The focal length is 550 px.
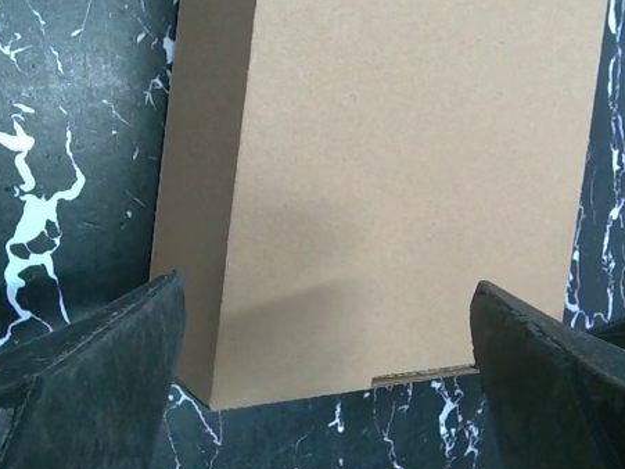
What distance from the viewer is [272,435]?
248 mm

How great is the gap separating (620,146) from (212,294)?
0.349 metres

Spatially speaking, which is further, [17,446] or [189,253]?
[189,253]

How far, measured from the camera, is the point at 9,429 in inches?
2.81

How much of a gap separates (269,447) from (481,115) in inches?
6.71

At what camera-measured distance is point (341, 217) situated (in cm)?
17.8

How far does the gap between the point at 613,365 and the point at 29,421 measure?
0.088 m

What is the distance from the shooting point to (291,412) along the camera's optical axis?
252 mm

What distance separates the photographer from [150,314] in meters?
0.123

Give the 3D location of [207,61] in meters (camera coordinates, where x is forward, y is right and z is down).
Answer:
(0.177, -0.034, -0.056)

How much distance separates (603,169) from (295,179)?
0.301 meters

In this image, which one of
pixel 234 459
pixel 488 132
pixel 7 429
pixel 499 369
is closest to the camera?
pixel 7 429

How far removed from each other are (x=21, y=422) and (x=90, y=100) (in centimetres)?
13.8

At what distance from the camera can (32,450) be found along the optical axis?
77 mm

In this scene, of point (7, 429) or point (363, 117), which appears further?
point (363, 117)

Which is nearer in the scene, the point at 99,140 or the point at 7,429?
the point at 7,429

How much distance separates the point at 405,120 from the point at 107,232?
0.113 m

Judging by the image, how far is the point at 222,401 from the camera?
0.163 m

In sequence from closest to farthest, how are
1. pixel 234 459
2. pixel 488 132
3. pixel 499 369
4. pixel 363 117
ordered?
pixel 499 369 < pixel 363 117 < pixel 488 132 < pixel 234 459

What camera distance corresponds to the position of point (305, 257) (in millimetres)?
172

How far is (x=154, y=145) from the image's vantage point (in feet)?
0.659

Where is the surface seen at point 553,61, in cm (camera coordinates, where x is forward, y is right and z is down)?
(22.8, 10.4, -7.4)

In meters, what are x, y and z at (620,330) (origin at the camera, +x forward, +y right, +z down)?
(0.281, 0.163, 0.051)
